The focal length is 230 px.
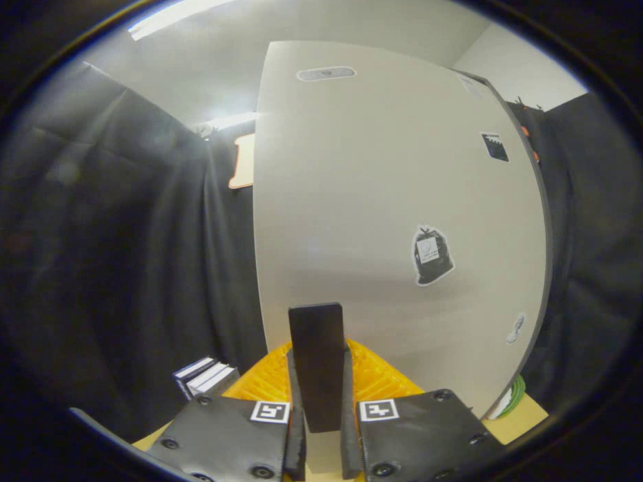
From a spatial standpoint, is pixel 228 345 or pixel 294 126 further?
pixel 228 345

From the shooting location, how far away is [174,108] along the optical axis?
2.892 feet

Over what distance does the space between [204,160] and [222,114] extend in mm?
394

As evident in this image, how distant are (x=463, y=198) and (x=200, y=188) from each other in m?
1.03

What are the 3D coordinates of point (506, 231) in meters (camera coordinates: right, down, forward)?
(0.183, -0.014, 0.170)

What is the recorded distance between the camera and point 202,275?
0.88m

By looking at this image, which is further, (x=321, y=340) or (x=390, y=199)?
(x=390, y=199)

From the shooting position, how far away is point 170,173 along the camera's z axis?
2.646 feet

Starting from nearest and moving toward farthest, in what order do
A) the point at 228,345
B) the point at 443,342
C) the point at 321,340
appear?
1. the point at 321,340
2. the point at 443,342
3. the point at 228,345

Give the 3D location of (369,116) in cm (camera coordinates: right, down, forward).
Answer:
(4.4, -13.3, 17.7)

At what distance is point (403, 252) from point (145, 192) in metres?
0.99

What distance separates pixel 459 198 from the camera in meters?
0.17

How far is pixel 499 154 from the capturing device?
0.583 ft

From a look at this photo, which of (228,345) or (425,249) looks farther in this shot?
(228,345)

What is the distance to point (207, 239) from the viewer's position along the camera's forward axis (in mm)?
882

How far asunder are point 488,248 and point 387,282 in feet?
0.35

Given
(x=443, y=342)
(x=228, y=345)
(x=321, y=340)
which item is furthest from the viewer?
(x=228, y=345)

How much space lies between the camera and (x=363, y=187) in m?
0.17

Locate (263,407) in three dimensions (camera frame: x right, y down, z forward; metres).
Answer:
(-0.022, 0.068, 0.058)

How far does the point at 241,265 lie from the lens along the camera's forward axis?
83.3 cm

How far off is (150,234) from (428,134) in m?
1.00

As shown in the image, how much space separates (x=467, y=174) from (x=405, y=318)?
16.1cm

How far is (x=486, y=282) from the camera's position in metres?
0.17
